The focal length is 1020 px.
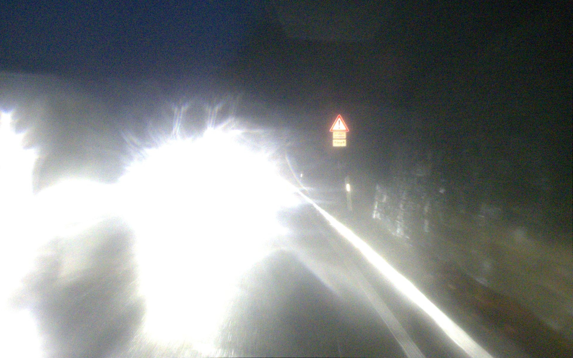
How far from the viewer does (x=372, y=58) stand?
44333 mm

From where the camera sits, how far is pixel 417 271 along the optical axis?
42.6ft

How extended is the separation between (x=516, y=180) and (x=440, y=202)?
4.83 meters

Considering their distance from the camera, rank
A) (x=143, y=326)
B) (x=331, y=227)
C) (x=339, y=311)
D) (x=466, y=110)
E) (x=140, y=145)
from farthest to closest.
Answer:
(x=140, y=145)
(x=331, y=227)
(x=466, y=110)
(x=339, y=311)
(x=143, y=326)

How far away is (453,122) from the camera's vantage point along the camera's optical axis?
1486 centimetres

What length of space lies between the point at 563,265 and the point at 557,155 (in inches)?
45.5

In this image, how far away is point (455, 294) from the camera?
1083 cm

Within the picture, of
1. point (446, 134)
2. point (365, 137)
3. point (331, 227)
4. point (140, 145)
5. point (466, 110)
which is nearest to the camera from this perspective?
point (466, 110)

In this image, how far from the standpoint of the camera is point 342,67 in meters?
44.5

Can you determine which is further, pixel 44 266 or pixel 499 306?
pixel 44 266

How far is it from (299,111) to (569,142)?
118 feet

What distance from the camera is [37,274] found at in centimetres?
1186

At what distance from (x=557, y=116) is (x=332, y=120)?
35.6m

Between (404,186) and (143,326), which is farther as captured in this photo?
(404,186)

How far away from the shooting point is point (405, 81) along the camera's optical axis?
44519 mm

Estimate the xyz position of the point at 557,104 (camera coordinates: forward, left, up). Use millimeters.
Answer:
(9229, -2459, 634)

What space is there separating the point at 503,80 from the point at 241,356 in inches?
207

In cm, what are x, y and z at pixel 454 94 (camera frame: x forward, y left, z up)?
(1505, -251, 118)

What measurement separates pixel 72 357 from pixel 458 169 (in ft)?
24.6

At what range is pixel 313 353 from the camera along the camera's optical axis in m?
8.23

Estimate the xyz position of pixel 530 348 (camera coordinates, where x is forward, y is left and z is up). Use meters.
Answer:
(7.67, -1.85, -1.29)

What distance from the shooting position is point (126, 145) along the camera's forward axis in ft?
168

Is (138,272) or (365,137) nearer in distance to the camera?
(138,272)
